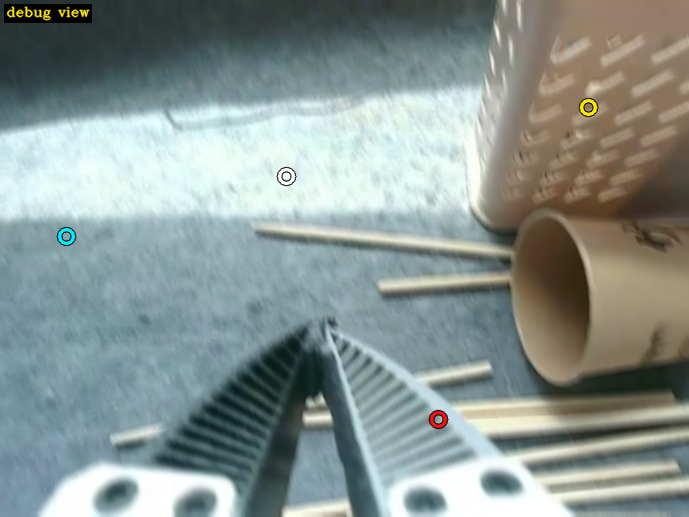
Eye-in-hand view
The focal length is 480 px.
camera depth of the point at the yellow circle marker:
0.177 meters.
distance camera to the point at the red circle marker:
0.091 meters.
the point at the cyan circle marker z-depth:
0.302 meters.
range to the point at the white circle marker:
0.300 meters.
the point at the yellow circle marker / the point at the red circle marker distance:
0.140 meters.
